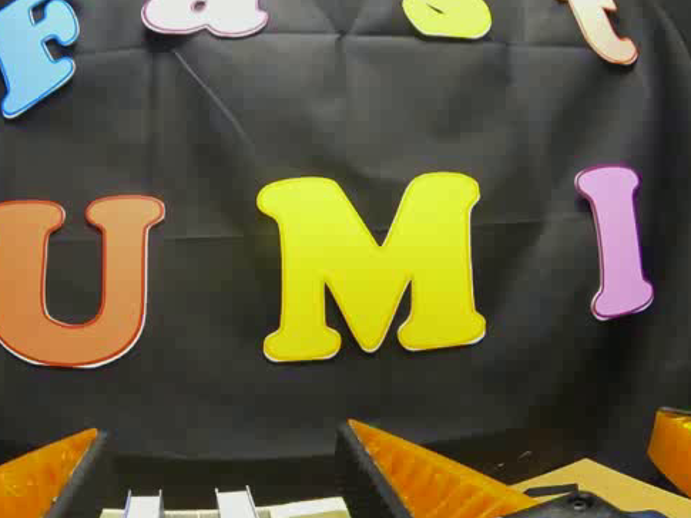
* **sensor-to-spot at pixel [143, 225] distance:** 10.3 inches
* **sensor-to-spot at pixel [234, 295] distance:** 10.8 inches
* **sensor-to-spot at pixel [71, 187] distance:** 9.9 inches
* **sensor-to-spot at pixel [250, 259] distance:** 10.9 inches
